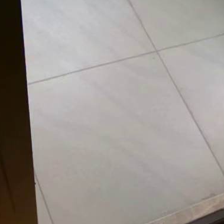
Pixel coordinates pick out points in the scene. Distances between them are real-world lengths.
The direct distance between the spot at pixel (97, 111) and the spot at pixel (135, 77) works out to 0.21 meters.
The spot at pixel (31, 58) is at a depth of 1.43 meters.
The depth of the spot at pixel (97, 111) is 1.37 meters.
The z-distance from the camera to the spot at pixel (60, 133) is 1.30 meters.
